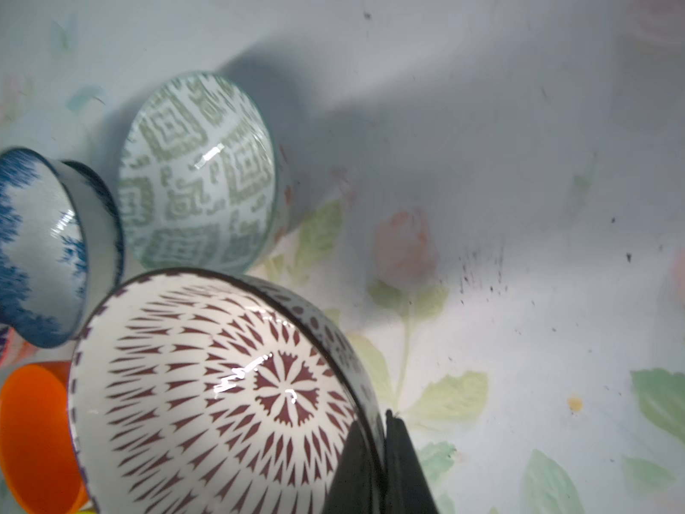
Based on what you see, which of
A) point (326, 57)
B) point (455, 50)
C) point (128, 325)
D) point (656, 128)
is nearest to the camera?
point (128, 325)

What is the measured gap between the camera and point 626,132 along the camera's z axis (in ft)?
0.465

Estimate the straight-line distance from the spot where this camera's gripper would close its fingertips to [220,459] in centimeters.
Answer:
7.8

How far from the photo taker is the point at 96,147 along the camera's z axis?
0.306 m

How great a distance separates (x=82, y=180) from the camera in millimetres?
198

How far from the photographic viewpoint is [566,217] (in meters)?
0.152

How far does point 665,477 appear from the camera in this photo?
5.27 inches

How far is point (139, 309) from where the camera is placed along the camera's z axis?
0.112 m

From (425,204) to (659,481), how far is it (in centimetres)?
19.1

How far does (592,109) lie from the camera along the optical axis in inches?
5.82

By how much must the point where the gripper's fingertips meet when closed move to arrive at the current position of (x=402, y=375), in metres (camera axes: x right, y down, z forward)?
(0.031, 0.021, 0.096)

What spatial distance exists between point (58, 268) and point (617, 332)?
391 millimetres

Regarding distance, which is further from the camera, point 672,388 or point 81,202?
point 81,202

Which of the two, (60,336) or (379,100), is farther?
(60,336)

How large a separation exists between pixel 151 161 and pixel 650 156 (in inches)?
11.48

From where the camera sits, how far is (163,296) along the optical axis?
4.35 inches

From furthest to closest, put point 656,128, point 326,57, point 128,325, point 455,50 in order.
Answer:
point 326,57 > point 455,50 > point 656,128 > point 128,325

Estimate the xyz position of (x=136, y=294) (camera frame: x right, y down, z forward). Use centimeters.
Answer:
(-7.0, 1.2, 10.6)

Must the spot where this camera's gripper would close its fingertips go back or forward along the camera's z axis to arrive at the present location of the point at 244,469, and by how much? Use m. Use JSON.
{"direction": "forward", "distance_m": 0.035}

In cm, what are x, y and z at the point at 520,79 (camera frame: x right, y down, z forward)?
(10.4, -9.6, 16.1)

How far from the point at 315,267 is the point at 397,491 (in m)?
0.163

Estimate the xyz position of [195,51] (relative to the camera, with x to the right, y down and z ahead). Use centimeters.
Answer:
(-11.9, -15.7, 25.5)

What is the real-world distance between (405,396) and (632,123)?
196 mm

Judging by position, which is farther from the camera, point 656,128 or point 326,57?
point 326,57

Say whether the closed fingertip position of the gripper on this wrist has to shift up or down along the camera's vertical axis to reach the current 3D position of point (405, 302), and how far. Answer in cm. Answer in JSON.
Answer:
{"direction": "up", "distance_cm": 2.5}

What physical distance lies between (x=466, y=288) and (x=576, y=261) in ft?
0.199

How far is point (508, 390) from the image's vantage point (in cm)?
16.4
